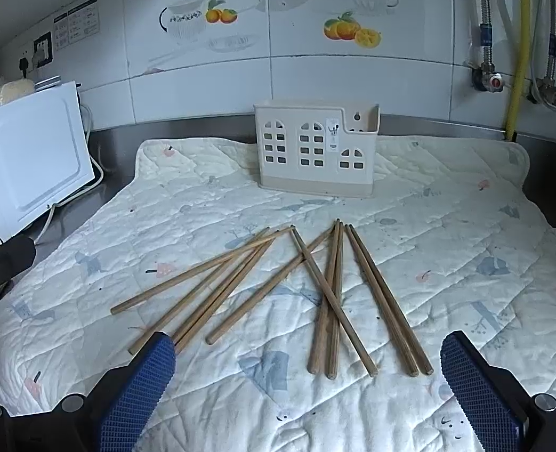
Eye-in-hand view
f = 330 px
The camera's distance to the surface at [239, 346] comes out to 26.6 cm.
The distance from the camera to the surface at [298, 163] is 51.4 cm.
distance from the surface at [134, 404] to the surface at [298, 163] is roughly 46.8 cm
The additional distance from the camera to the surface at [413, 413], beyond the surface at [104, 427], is 13.2 cm.
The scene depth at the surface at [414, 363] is 22.6 cm.
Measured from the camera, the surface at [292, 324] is 28.5 cm away.
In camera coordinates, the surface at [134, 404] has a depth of 7.5 cm.
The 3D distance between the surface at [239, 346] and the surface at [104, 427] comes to 21.4 cm.
